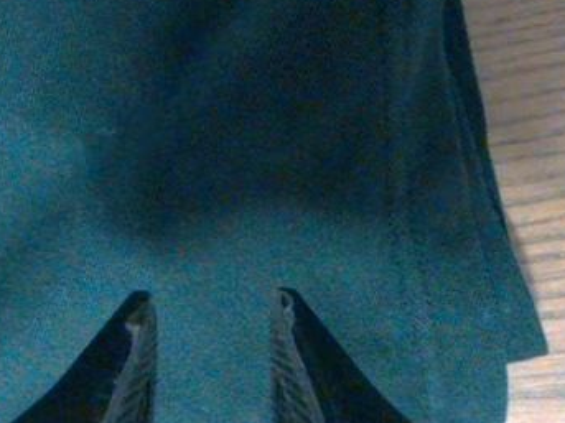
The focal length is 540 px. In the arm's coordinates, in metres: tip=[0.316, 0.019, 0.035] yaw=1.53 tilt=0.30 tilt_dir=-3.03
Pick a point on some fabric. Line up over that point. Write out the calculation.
Fabric: pixel (172, 120)
Going straight down, the gripper lands at: (220, 253)
Gap right in the picture ≈ -0.012 m
Gap up in the picture ≈ 0.034 m
Picture right, in the arm's axes = (cos(yaw), sin(yaw)) = (cos(1.53), sin(1.53)) = (0.041, 0.999)
Picture up, in the arm's axes = (-sin(yaw), cos(yaw)) = (-0.999, 0.041)
Move = gap right · picture right + gap up · picture up = -0.012 · (0.041, 0.999) + 0.034 · (-0.999, 0.041) = (-0.034, -0.011) m
Goal = tip + move = (0.316, 0.019) + (-0.034, -0.011) = (0.282, 0.008) m
Distance to move = √((-0.034)² + (-0.011)²) = 0.036 m
Lined up before moving (within 0.02 m)? 0.036 ≥ 0.02, so no
